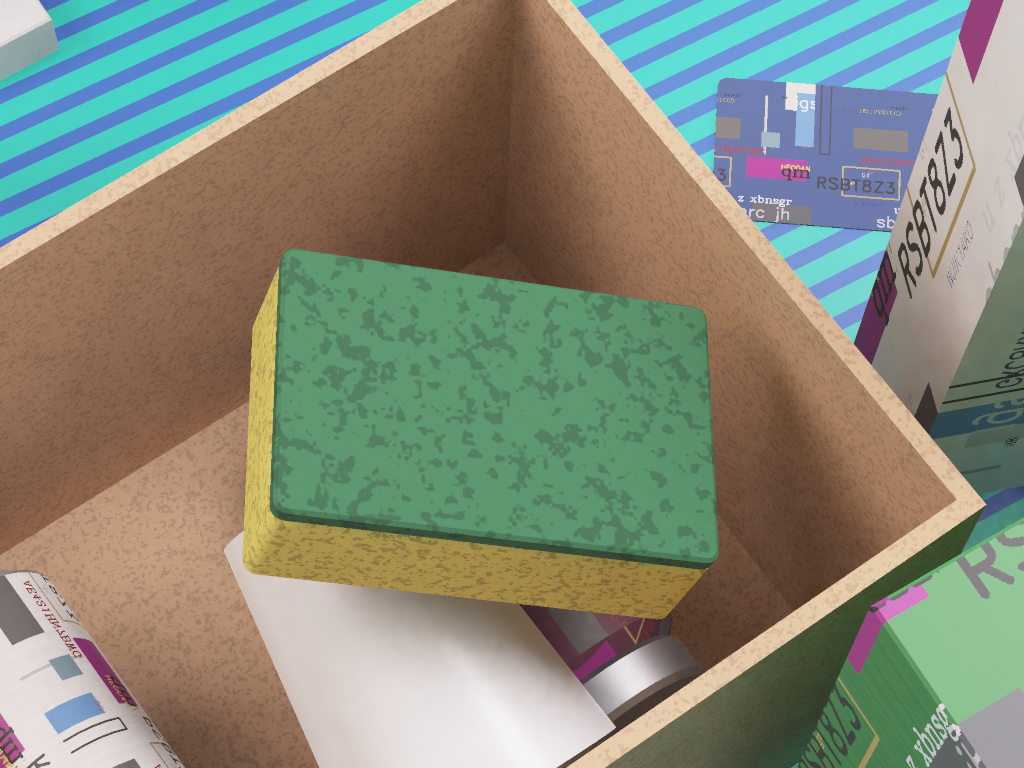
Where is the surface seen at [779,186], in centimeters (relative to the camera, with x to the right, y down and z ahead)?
(9.0, -6.6, 87.7)

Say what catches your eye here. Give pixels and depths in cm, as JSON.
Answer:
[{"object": "sponge", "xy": [478, 438], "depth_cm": 64.9}]

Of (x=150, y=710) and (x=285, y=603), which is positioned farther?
(x=150, y=710)

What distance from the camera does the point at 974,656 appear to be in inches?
19.28

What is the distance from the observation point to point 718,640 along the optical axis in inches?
31.90

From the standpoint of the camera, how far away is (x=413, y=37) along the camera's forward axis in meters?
0.708

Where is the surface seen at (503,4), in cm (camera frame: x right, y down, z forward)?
(-0.2, -10.5, 72.5)

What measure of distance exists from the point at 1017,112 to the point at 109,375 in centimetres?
27.7

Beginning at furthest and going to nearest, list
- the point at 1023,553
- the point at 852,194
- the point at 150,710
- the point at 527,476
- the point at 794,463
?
the point at 852,194, the point at 150,710, the point at 794,463, the point at 527,476, the point at 1023,553

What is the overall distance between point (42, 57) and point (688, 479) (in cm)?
33.5

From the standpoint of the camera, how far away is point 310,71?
69.6 cm

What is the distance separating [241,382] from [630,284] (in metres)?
0.132

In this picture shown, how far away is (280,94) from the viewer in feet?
2.275

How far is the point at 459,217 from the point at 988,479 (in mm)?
186

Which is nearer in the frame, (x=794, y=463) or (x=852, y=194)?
(x=794, y=463)

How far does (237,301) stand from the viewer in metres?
0.774

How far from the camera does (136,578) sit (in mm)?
814

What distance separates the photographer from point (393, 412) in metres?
0.645
